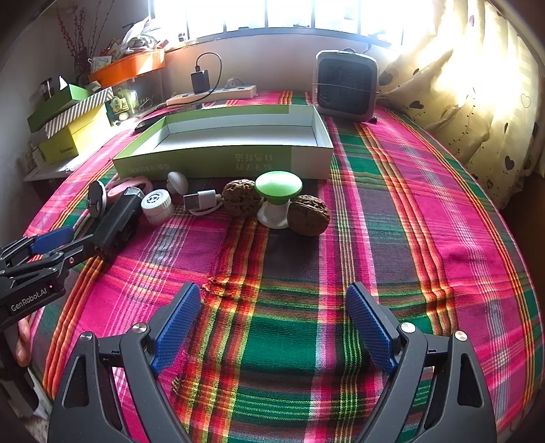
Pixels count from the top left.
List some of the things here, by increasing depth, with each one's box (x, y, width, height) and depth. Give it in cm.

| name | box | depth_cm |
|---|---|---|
| green and white knob | [255, 171, 47, 58] | 14.1 |
| white usb cable | [184, 190, 39, 26] | 16.2 |
| green cardboard box lid | [113, 105, 220, 75] | 25.9 |
| gray portable heater | [313, 49, 65, 73] | 28.1 |
| black power adapter | [191, 65, 19, 29] | 44.3 |
| white power strip | [166, 85, 91, 21] | 45.1 |

